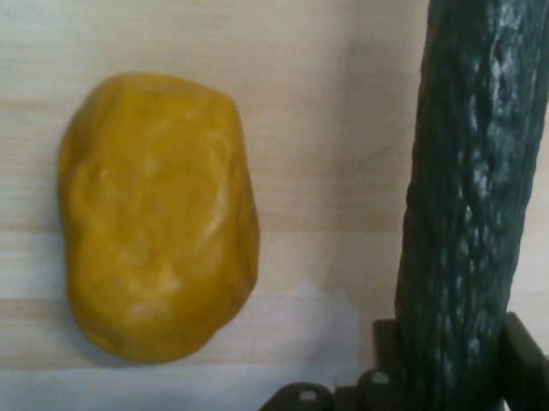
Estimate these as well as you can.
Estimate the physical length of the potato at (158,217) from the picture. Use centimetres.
8.9 cm
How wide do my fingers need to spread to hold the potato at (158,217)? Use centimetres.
5.8 cm
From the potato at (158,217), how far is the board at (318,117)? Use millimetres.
87 mm
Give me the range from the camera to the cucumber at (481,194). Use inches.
6.0 in
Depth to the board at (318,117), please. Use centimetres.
24.9 cm
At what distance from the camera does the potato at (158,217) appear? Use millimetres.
187 mm
